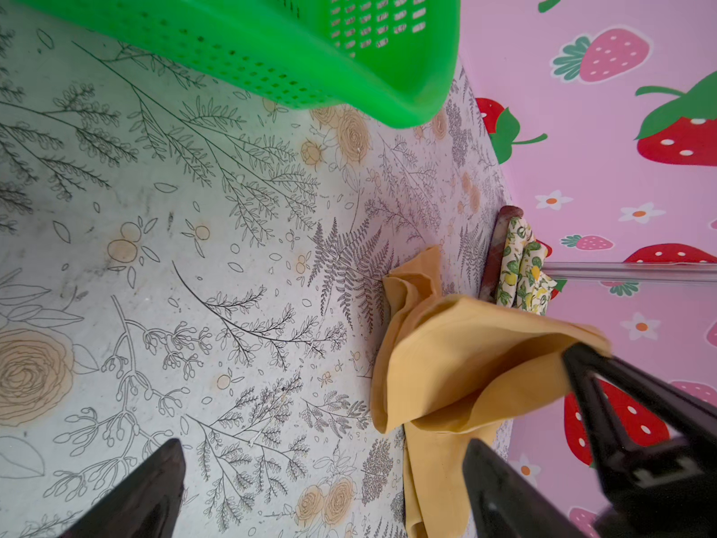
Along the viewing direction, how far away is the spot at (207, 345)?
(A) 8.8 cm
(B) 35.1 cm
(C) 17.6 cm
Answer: C
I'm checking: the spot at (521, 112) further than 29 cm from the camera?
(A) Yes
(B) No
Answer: A
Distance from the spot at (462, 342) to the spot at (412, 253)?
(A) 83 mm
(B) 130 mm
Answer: B
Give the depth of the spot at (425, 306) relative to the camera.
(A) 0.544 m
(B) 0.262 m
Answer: B
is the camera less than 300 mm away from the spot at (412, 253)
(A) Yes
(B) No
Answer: B
